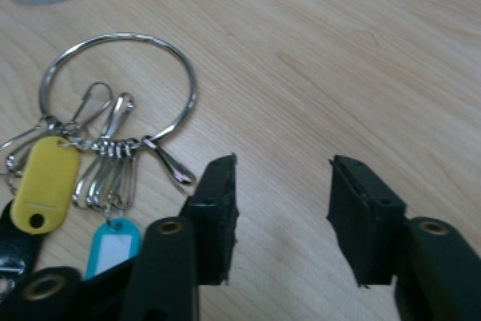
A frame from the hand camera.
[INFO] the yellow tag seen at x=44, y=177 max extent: 48 millimetres
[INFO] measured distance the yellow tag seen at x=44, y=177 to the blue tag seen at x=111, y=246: 47 millimetres
